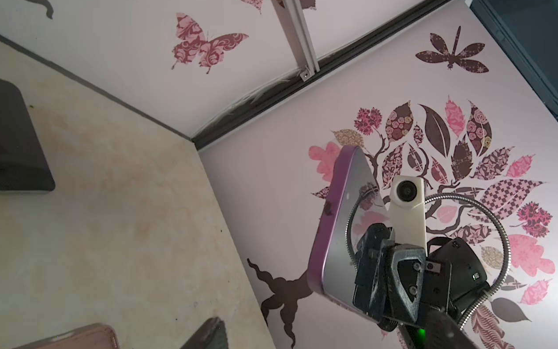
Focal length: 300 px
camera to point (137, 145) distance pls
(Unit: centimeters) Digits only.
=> 64.7
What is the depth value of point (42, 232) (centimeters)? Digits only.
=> 38.5
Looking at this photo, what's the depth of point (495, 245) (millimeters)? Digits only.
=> 700
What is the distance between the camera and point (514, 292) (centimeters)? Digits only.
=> 67.1
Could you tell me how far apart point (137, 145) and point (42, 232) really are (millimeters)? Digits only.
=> 287
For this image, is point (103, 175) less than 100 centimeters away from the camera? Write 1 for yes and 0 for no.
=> 1
